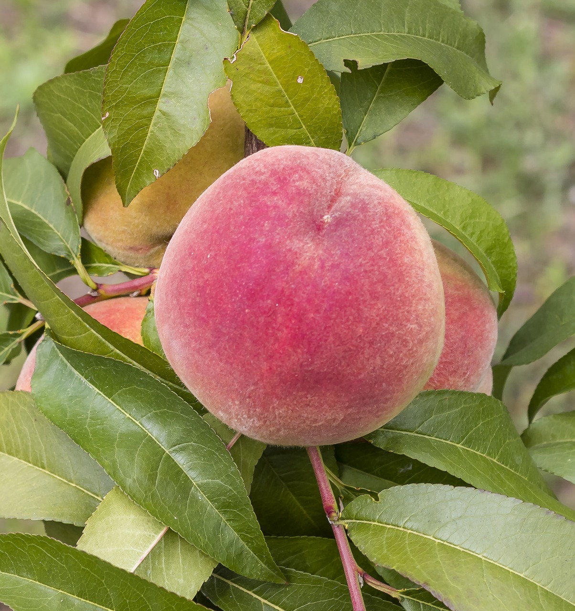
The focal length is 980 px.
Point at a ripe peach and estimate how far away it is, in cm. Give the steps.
Pixel: (301, 298)
Endpoints: (257, 153), (345, 439)
Apparent size = √((345 - 257)² + (439 - 153)²) = 299 px
Actual size ≈ 7.4 cm
Depth = focal length · actual size / apparent size = 980 · 7.4 / 299 = 24.3 cm
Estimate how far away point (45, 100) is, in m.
0.324
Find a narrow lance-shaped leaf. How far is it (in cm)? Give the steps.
Pixel: (154, 452)
Endpoints: (41, 344), (279, 573)
Apparent size = √((279 - 41)² + (573 - 344)²) = 330 px
Actual size ≈ 9.2 cm
Depth = focal length · actual size / apparent size = 980 · 9.2 / 330 = 27.3 cm
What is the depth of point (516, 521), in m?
0.264
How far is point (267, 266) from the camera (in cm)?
23.8
